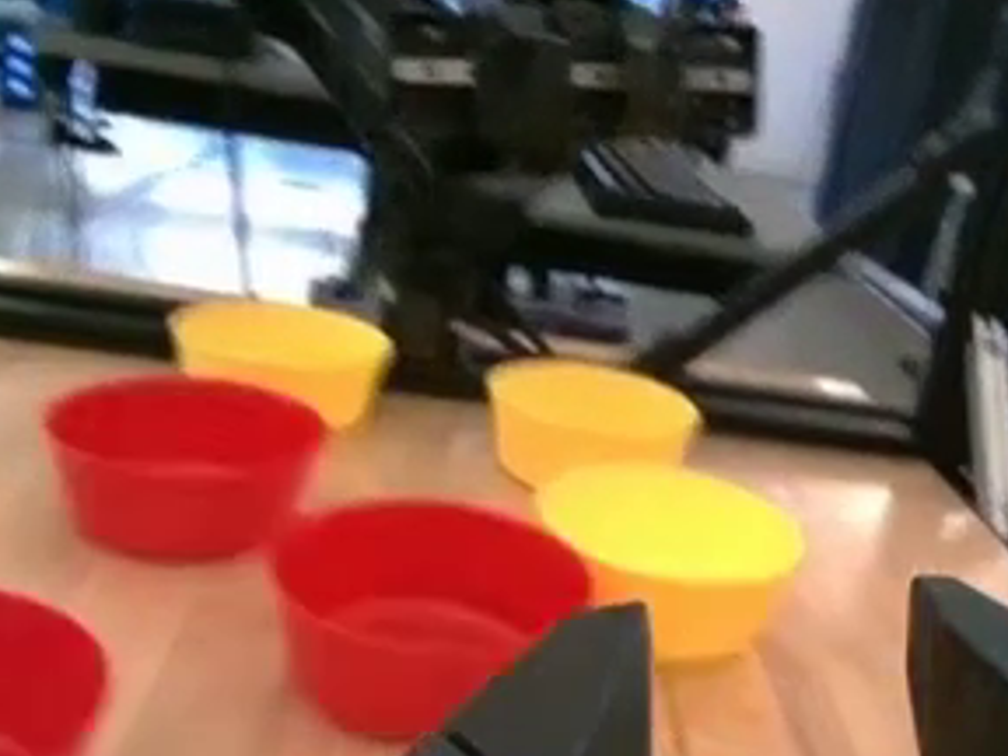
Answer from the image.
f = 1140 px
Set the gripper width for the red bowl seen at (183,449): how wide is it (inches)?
About 3.8 inches, judging by the image.
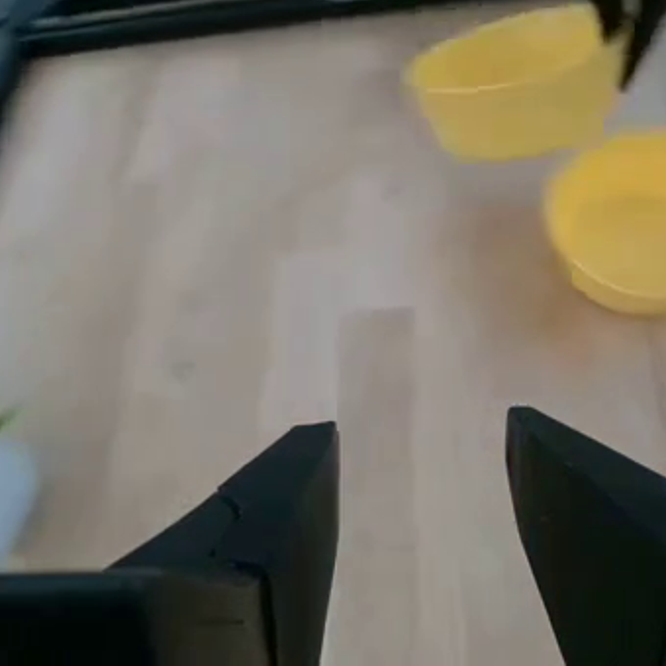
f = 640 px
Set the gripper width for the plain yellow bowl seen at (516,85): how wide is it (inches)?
About 4.0 inches, judging by the image.
